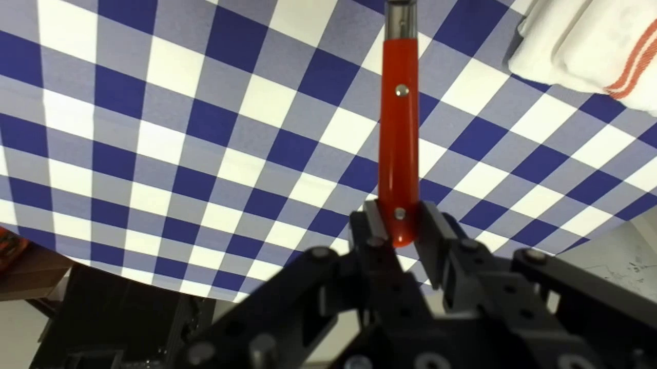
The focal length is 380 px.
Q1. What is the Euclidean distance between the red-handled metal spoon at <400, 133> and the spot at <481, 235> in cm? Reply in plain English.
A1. I'd say 37.0cm.

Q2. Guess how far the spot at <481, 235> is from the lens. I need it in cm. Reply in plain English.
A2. The depth is 47.8cm.

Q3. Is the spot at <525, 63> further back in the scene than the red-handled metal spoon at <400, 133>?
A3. Yep

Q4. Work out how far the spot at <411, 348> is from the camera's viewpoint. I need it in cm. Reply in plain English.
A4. 7.7cm, roughly.

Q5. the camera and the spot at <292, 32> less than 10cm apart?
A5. Nope

